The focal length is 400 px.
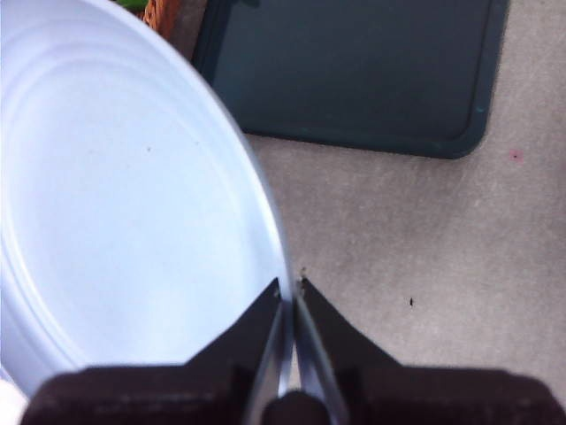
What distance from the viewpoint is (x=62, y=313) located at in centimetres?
20.9

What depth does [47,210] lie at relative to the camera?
0.642 feet

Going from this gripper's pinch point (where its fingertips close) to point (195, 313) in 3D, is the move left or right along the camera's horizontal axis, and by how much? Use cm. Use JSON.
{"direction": "left", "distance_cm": 4.2}

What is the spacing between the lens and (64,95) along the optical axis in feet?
0.554

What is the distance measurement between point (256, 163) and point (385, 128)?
0.782 ft

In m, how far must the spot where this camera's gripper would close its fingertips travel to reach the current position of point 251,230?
0.037

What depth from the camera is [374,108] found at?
0.335 meters

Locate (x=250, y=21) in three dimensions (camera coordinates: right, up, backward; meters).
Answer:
(-0.038, 0.182, -0.385)

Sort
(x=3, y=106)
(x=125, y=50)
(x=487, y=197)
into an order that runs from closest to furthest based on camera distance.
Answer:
1. (x=125, y=50)
2. (x=3, y=106)
3. (x=487, y=197)

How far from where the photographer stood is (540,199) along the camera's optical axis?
29.3 cm

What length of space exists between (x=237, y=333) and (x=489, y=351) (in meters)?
0.253

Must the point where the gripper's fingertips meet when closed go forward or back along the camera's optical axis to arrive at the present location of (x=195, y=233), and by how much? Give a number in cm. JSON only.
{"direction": "forward", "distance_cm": 4.1}

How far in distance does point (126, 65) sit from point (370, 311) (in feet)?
0.788

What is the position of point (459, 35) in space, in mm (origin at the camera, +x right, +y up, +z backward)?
(138, 143, -327)

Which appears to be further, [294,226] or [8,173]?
[294,226]

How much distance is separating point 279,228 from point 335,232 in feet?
0.704

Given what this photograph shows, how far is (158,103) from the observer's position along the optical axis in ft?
0.487

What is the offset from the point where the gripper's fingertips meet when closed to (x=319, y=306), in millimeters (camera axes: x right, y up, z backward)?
(7, 4, 16)

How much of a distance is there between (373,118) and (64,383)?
1.028ft

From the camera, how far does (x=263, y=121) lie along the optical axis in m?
0.359

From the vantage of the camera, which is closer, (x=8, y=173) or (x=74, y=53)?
(x=74, y=53)

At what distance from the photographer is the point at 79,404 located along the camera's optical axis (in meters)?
0.053

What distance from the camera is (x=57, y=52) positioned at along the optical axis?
16.0 cm

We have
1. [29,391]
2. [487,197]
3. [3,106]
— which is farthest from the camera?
[487,197]

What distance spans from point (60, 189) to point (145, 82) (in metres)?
0.078

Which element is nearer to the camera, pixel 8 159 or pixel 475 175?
pixel 8 159

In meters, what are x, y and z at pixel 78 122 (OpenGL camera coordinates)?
(-0.091, 0.038, -0.172)
